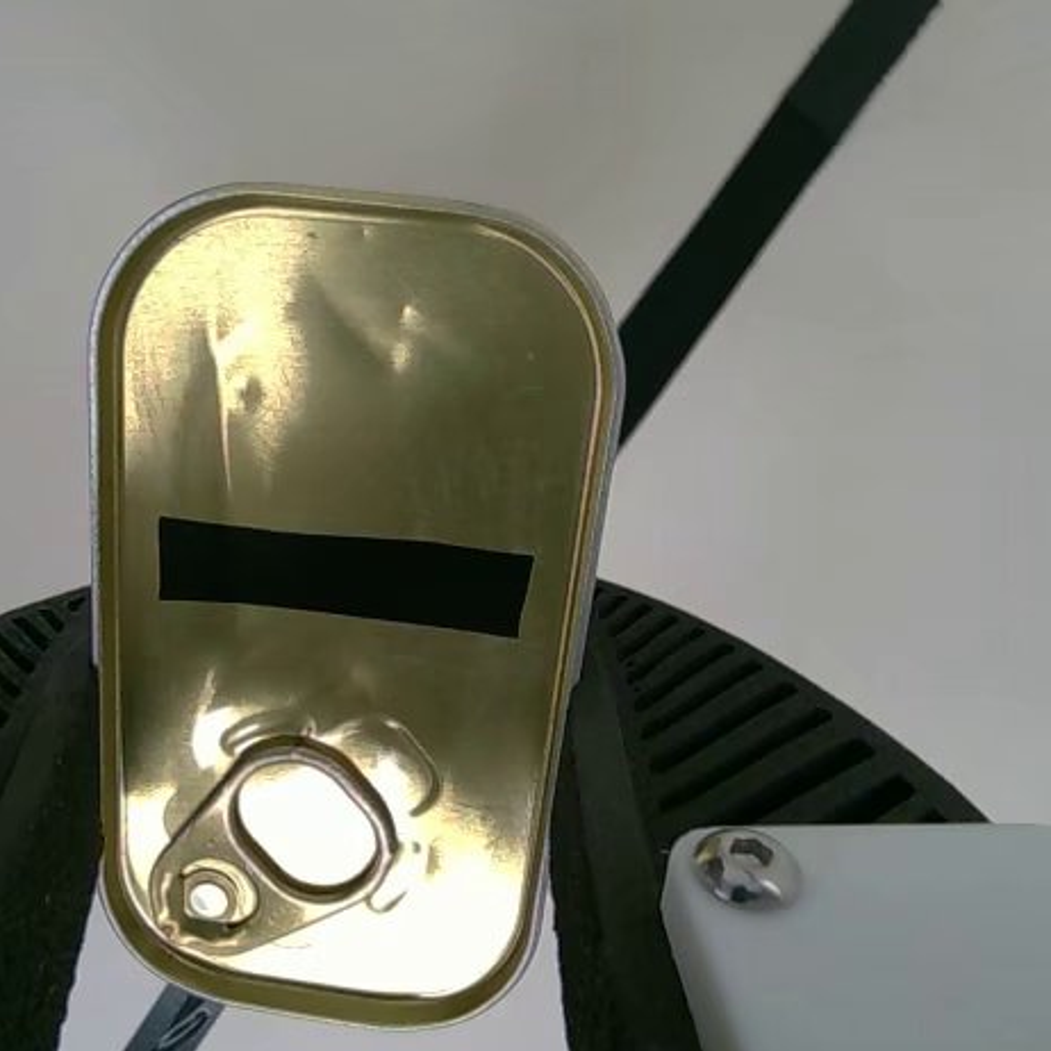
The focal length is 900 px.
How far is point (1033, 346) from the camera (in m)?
0.235
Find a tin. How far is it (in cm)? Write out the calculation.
Position in the image: (353, 456)
Opposite edges: (287, 1014), (375, 195)
Span in pixels = √((375 − 287)² + (1014 − 195)²) = 824 px
Physical span ≈ 9.3 cm
Distance = focal length × physical span ÷ span in pixels = 900 × 9.3 ÷ 824 = 10.2 cm
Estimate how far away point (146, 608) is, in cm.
9.9
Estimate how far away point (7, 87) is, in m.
0.229
